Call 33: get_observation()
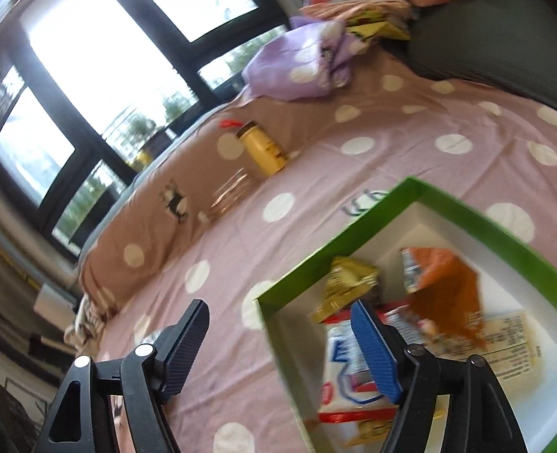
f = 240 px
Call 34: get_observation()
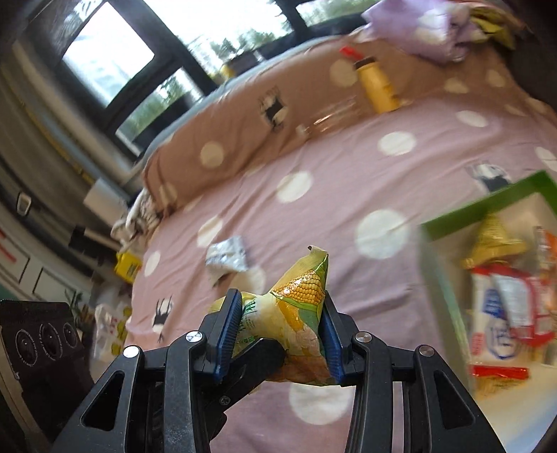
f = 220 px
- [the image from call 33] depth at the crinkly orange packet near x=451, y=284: 11.9 cm
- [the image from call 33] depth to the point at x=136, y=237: 57.2 cm
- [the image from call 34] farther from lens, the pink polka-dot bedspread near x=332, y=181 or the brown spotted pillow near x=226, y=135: the brown spotted pillow
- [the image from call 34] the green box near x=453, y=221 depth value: 15.2 cm
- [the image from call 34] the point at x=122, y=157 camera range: 106.4 cm
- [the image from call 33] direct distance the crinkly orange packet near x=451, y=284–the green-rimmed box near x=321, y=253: 12.1 cm
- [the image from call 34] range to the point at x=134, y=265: 80.7 cm
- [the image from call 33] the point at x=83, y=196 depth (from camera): 99.8 cm
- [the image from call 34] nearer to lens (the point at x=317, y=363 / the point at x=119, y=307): the point at x=317, y=363
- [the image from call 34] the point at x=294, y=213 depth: 34.6 cm
